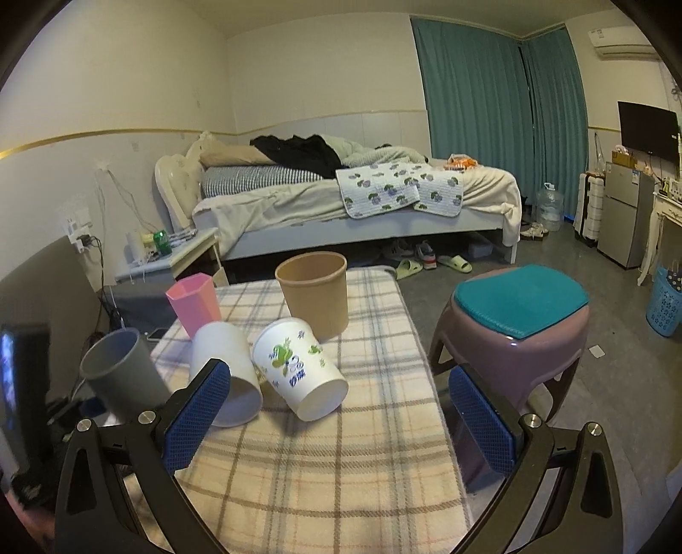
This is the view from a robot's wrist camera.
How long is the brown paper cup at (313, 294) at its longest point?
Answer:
About 0.115 metres, I think.
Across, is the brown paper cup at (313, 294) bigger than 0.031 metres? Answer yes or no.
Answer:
yes
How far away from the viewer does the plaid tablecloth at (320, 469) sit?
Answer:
Roughly 0.173 metres from the viewpoint.
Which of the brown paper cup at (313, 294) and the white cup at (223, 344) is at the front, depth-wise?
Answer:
The white cup is nearer the lens.
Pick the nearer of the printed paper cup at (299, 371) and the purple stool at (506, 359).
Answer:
It's the printed paper cup.
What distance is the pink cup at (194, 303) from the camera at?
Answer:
About 0.287 metres.
